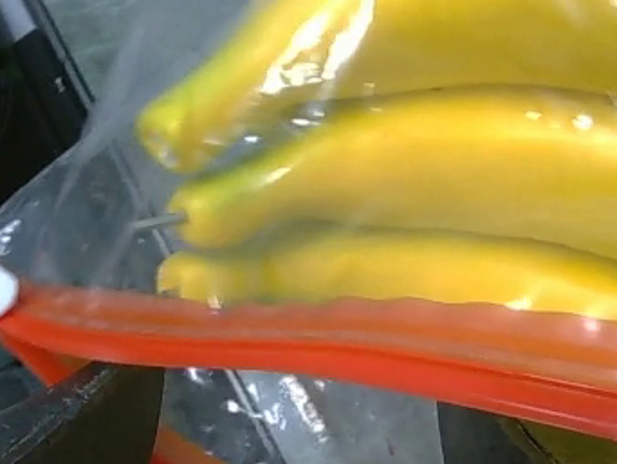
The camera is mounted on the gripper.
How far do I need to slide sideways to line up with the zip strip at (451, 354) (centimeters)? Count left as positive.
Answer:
-2.3
